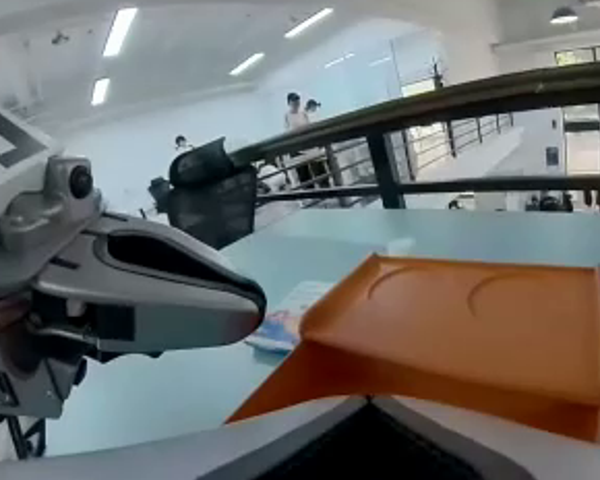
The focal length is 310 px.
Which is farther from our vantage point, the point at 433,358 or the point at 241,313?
the point at 433,358

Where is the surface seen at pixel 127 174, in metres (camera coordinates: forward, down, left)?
(4.698, -0.986, 2.693)

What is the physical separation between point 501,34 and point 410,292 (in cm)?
592.9

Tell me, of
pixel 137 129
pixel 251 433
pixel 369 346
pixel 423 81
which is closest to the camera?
pixel 251 433

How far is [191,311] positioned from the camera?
0.474ft

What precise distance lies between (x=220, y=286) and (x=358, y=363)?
0.478 feet

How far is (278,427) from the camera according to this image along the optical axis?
0.09 meters

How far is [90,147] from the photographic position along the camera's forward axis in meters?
4.27

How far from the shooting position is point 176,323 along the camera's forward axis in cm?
14.3

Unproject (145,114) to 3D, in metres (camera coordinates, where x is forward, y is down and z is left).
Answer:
(4.523, -1.857, 2.387)

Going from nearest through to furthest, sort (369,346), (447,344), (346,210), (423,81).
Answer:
(447,344), (369,346), (346,210), (423,81)

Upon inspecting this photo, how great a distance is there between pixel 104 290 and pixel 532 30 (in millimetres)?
6029

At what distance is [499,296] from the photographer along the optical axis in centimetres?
22.0

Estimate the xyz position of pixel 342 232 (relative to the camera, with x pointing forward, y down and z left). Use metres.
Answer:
(0.706, -0.016, -0.095)

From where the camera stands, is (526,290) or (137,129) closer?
(526,290)

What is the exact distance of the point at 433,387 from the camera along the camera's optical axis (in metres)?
0.20

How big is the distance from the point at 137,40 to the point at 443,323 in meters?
4.54

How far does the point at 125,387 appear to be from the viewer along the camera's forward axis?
0.42 m

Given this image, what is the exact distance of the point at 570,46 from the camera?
3.27m

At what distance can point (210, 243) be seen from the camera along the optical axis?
1305mm

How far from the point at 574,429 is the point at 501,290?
0.12 metres

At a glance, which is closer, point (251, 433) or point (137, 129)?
point (251, 433)

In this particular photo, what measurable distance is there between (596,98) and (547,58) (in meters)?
5.40
